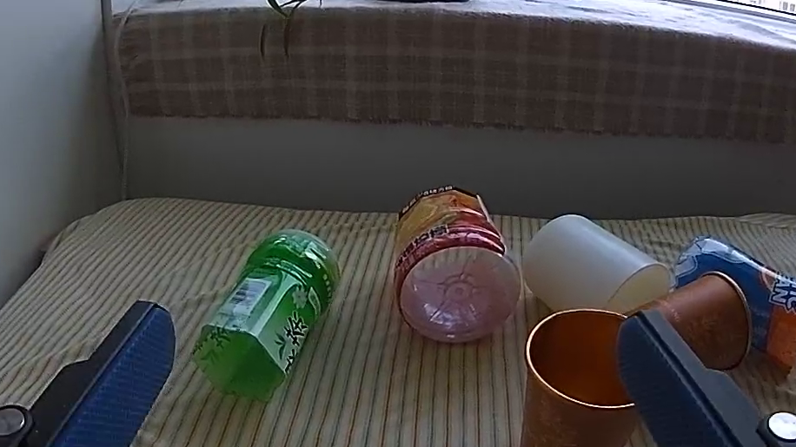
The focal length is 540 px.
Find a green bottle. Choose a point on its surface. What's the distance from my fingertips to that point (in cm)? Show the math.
Where the fingertips would meet: at (390, 300), depth ≈ 13.1 cm
Green bottle: at (250, 339), depth ≈ 27.8 cm
Ahead = object depth - fingertip depth = 27.8 - 13.1 = 14.7 cm
Right of the fingertips ≈ -7.8 cm
Down from the fingertips ≈ 6.4 cm
Straight-line distance = √(ahead² + right² + down²) = √(14.7² + (-7.8)² + 6.4²) = 17.8 cm
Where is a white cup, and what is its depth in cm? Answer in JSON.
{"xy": [573, 261], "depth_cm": 34.8}
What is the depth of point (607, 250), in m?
0.339
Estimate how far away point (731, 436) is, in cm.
6.1
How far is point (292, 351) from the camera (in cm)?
30.0
